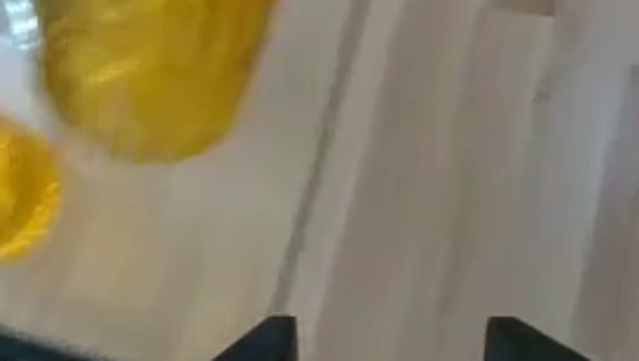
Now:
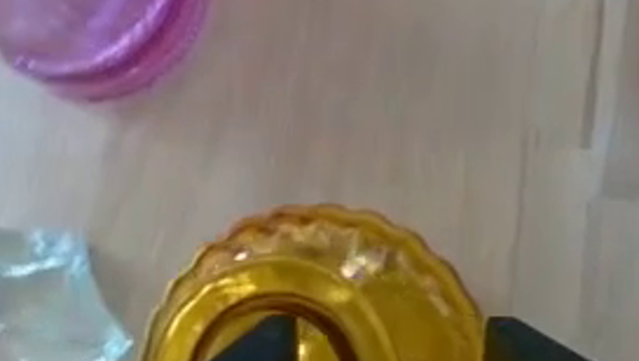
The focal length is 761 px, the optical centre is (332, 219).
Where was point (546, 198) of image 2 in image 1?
[451, 5]
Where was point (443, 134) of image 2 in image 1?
out of view
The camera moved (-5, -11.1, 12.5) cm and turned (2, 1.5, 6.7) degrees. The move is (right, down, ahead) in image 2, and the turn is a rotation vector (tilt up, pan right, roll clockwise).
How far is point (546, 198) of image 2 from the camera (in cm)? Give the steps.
Same point in image 1: (451, 5)
Lens distortion: small
Corrected for the turn = (451, 5) rotated by (-2, -1.5, -6.7) degrees = (406, 23)
Shift in y = 23 − 198 = -175 px
Pixels from centre = 23 − 219 = -196 px
Depth = (focal length × move down − pixels from centre × move ahead) / shift = (761 × (-11.1) − (-196) × 12.5) / (-175) = (-8447.1 − (-2450)) / (-175) = -5997.1 / (-175) = 34.3 cm
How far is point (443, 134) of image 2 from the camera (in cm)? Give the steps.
Same point in image 1: out of view, so can't triangulate
Depth ≈ 20.2 cm
